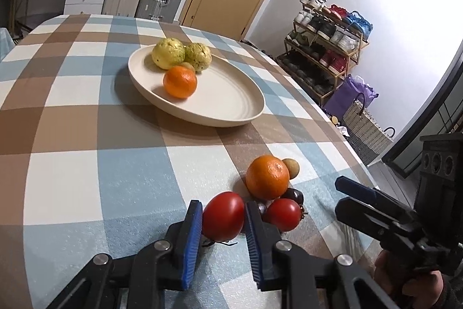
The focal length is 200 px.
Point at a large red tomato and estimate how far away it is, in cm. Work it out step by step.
Position in the image: (223, 220)
Endpoints: (222, 241), (224, 191)
Size in pixels = √((224 - 222)² + (241 - 191)²) = 50 px
True size ≈ 3.3 cm
Depth = focal length · true size / size in pixels = 200 · 3.3 / 50 = 13.2 cm
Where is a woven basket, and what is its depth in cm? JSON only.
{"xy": [366, 128], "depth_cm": 95.4}
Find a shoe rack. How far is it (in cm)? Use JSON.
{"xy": [328, 39], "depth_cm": 132.4}
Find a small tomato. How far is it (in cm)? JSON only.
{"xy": [283, 215], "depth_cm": 16.0}
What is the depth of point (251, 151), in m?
0.240
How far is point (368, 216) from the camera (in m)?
0.113
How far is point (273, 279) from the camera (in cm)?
6.6
